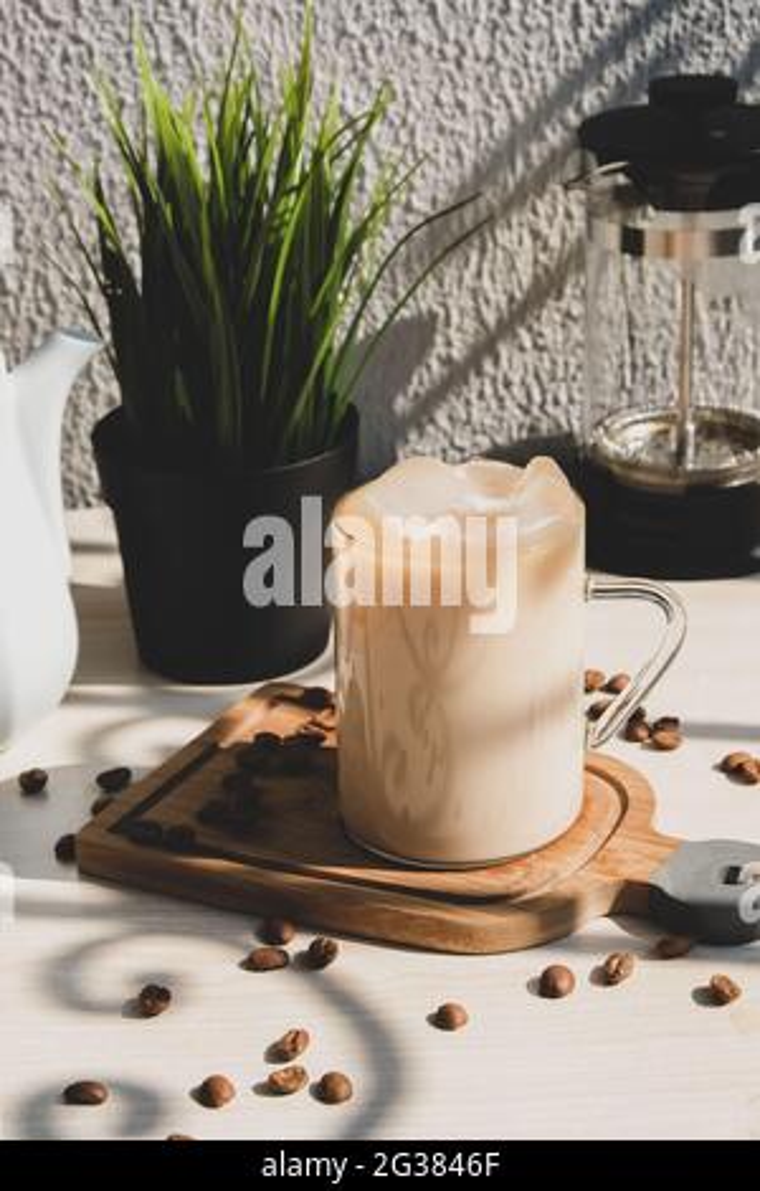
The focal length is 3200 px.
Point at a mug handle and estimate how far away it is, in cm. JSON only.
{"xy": [657, 657], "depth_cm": 106.0}
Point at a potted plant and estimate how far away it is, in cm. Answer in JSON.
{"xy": [234, 345], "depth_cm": 113.4}
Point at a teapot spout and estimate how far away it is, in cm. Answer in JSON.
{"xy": [49, 419], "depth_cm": 111.9}
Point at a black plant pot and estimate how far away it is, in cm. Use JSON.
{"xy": [214, 558], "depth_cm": 115.4}
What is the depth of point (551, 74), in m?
1.29
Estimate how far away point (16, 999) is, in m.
0.99
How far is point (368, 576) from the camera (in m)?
1.01
